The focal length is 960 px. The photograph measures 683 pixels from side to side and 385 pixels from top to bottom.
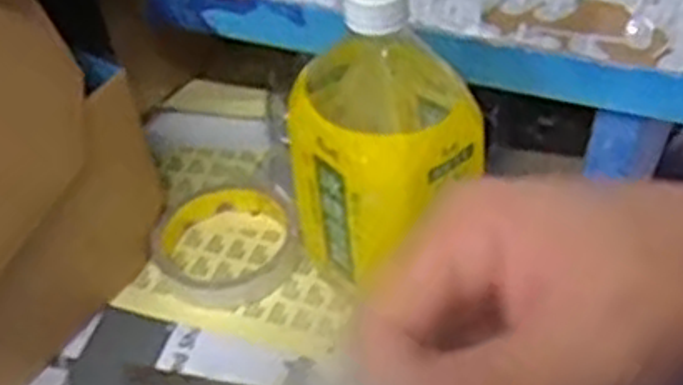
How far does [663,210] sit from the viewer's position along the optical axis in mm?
239

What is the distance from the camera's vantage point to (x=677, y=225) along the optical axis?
23.6 centimetres

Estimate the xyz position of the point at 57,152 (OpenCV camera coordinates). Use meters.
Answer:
(-0.141, -0.020, 0.494)

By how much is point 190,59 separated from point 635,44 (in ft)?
1.015

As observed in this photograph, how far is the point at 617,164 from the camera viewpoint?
1.615ft

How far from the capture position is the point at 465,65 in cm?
52.9

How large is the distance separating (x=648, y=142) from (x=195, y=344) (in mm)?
282

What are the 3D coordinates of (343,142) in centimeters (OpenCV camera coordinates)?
(0.2, -2.4, 46.5)

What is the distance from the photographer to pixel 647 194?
24.0 centimetres

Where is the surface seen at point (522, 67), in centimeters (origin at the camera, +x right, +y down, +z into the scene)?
(9.9, -6.8, 52.0)

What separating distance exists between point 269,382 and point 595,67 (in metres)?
0.246

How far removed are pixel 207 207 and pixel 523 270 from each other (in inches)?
16.45

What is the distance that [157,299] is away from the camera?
1.924 feet

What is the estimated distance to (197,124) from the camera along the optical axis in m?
0.694

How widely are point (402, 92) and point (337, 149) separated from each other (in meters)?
0.076

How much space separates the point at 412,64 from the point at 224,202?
0.575ft

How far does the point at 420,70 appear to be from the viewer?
517mm

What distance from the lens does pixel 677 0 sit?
1.906 ft
